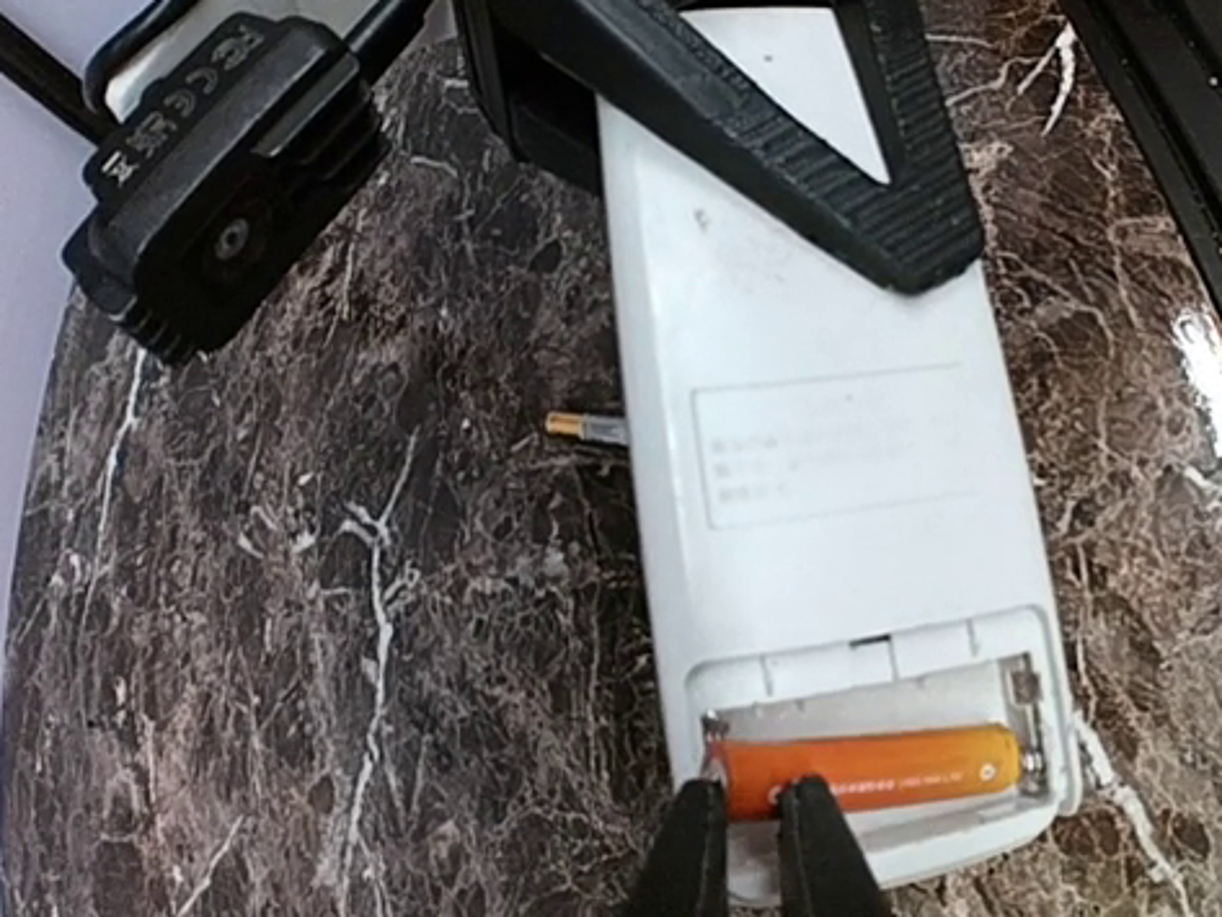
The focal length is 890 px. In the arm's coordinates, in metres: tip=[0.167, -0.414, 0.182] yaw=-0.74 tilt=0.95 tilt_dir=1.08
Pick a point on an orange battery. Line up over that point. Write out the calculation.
Orange battery: pixel (921, 765)
Spot straight below the gripper: (949, 780)
Offset right in the picture: about 0.017 m, after correcting for the viewing angle (in raw pixels, the point is left of the landing spot)
Offset up in the picture: about 0.005 m
Picture right, in the arm's axes = (cos(yaw), sin(yaw)) = (cos(-0.74), sin(-0.74)) = (0.738, -0.674)
Picture up, in the arm's axes = (-sin(yaw), cos(yaw)) = (0.674, 0.738)
Move = offset right * picture right + offset up * picture up = 0.017 * (0.738, -0.674) + 0.005 * (0.674, 0.738) = (0.016, -0.008) m
Goal = tip + move = (0.167, -0.414) + (0.016, -0.008) = (0.183, -0.422) m
Length of the move = sqrt(0.016^2 + (-0.008)^2) = 0.018 m
Lined up already (within 0.02 m)? 0.018 < 0.02, so yes
